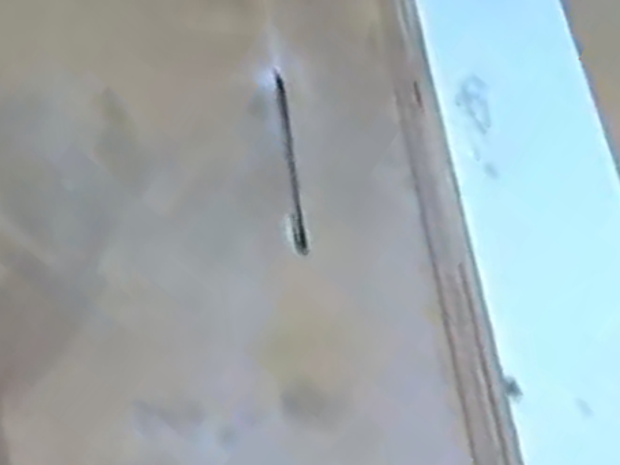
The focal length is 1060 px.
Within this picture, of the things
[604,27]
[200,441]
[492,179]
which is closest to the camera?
[200,441]

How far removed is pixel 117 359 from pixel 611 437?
1.057 feet

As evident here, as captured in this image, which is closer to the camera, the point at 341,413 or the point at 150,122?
the point at 341,413

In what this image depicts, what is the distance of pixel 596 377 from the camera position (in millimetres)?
677

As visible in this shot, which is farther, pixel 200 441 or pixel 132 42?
pixel 132 42

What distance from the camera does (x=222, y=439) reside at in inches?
26.64

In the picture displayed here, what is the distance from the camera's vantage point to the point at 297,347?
0.716 metres

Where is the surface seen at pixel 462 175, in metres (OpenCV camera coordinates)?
(0.106, -0.039, 0.738)

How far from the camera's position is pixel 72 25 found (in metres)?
0.902

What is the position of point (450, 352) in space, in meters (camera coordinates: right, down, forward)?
(0.093, 0.079, 0.695)

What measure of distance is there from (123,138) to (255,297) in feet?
0.516

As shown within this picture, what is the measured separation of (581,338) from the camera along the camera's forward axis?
68.9cm

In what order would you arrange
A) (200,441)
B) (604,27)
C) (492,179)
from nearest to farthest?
1. (200,441)
2. (492,179)
3. (604,27)

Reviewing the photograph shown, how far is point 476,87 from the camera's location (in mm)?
819

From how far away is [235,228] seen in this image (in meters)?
0.760

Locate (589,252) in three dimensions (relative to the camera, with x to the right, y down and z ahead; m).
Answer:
(0.193, 0.014, 0.727)

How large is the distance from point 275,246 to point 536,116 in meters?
0.219

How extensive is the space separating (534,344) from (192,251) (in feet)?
0.791

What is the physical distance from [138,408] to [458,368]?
0.209 meters

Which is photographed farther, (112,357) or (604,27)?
(604,27)

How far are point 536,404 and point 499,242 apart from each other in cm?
11.6

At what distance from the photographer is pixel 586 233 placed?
0.738 m

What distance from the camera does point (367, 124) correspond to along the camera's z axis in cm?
85.3
